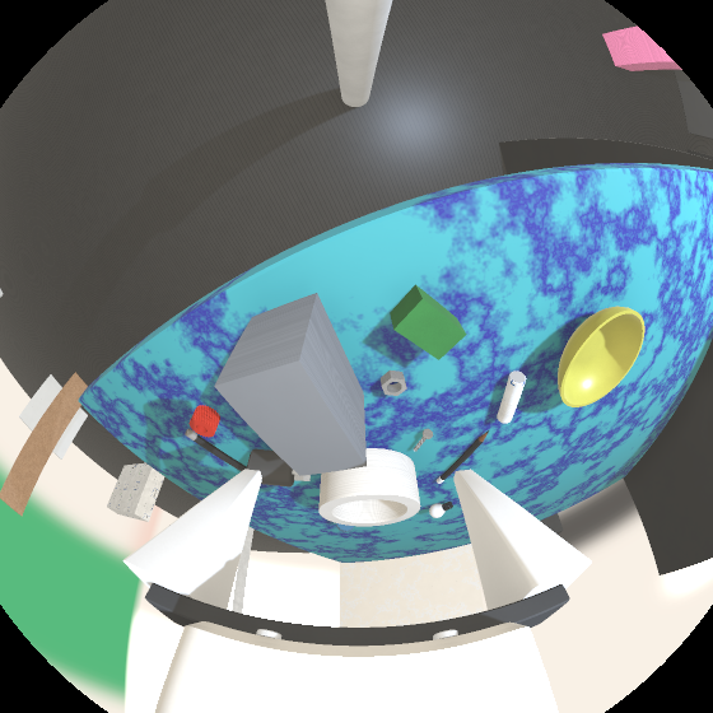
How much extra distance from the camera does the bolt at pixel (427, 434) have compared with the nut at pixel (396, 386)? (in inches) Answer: 1.2 in
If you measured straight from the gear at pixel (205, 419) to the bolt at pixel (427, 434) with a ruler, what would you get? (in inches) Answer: 7.5 in
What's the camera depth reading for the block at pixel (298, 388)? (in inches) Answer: 4.3 in
